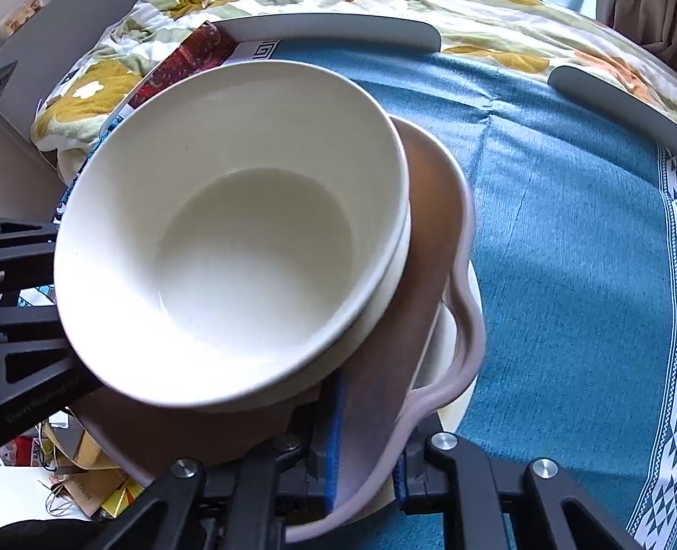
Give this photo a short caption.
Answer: Stacked dishes held by a gripper
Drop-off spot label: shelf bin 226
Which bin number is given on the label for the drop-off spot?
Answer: The label gives bin number 226.
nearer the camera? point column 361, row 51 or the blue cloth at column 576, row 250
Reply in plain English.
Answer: The blue cloth at column 576, row 250 is in front.
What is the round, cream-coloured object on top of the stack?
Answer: It is a bowl.
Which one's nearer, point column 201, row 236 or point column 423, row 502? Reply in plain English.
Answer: The closer one is point column 423, row 502.
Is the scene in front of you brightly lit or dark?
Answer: Brightly lit
